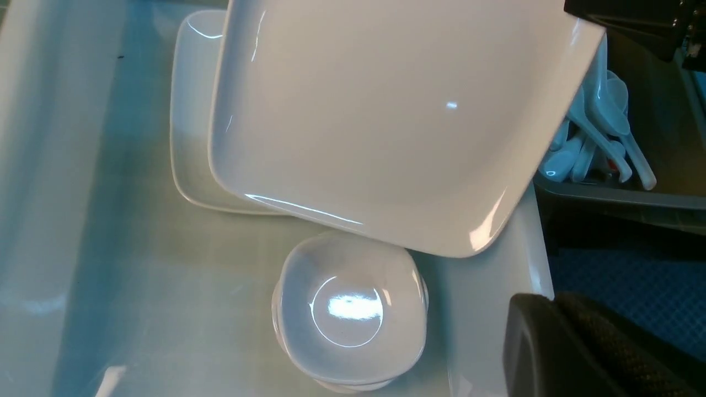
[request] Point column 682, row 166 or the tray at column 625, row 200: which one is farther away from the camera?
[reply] point column 682, row 166
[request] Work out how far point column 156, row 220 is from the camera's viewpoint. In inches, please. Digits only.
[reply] 18.4
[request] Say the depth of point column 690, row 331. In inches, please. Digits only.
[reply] 20.4
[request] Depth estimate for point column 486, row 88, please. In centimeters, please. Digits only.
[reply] 34.8
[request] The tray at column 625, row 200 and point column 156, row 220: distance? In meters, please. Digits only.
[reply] 0.437
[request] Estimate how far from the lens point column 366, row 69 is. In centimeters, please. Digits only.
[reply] 35.5
